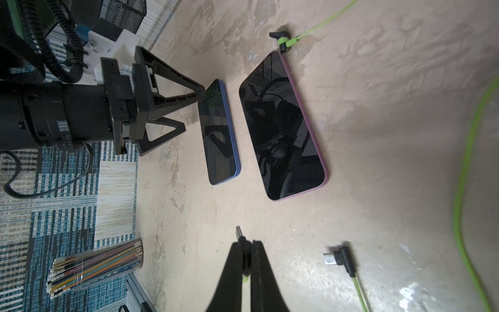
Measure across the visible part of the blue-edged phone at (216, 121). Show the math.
Actual span ≈ 14.9 cm
Edges: (210, 85), (226, 180)
Span in the image = √((226 − 210)² + (180 − 85)²) = 96 px
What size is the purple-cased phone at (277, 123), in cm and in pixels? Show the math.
Actual span ≈ 14.9 cm
Edges: (259, 65), (300, 193)
Span in the image = √((300 − 259)² + (193 − 65)²) = 134 px
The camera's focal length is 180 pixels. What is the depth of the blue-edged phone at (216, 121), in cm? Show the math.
Depth = focal length × actual span / span in the image = 180 × 14.9 / 96 = 27.9 cm
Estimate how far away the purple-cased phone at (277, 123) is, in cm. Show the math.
Depth = focal length × actual span / span in the image = 180 × 14.9 / 134 = 20.0 cm
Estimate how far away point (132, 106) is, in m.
0.179
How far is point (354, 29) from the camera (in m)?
0.151
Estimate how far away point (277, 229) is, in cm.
19.6
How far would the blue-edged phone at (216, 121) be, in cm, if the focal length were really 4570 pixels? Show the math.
Depth = focal length × actual span / span in the image = 4570 × 14.9 / 96 = 709.3 cm
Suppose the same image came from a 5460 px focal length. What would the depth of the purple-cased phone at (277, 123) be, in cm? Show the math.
Depth = focal length × actual span / span in the image = 5460 × 14.9 / 134 = 607.1 cm
